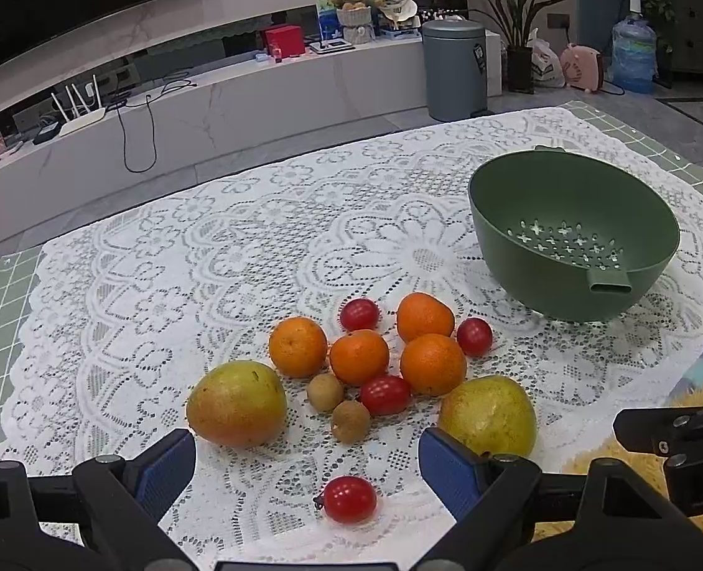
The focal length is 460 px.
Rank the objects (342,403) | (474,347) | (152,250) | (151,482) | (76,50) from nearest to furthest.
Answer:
1. (151,482)
2. (342,403)
3. (474,347)
4. (152,250)
5. (76,50)

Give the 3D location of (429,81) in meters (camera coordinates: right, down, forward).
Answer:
(0.332, -0.838, 1.764)

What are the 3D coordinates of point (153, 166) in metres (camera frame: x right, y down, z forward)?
(-0.776, -0.490, 1.691)

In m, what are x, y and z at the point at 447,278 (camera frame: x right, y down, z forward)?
(0.090, -0.007, 0.429)

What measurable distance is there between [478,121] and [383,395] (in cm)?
57.2

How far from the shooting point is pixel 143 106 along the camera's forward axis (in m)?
1.545

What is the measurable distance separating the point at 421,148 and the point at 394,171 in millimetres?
85

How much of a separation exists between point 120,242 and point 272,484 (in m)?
0.420

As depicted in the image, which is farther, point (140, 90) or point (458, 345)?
point (140, 90)

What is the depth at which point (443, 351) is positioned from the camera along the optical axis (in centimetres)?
31.4

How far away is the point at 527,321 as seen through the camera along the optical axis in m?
0.382

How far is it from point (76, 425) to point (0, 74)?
192.6 centimetres

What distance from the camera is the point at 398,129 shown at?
5.859 ft

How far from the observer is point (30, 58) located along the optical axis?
4.663ft

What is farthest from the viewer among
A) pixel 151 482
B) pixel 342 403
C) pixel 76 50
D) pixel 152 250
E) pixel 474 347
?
pixel 76 50

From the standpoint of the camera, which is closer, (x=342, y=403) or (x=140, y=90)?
(x=342, y=403)

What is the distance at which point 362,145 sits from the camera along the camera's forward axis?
2.249ft

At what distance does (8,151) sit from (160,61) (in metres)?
0.777

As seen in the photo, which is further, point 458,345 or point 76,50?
point 76,50

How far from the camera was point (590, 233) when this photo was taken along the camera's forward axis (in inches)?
17.83

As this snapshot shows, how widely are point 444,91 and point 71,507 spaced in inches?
74.86

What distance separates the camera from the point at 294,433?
0.322m

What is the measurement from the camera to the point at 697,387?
0.681 feet
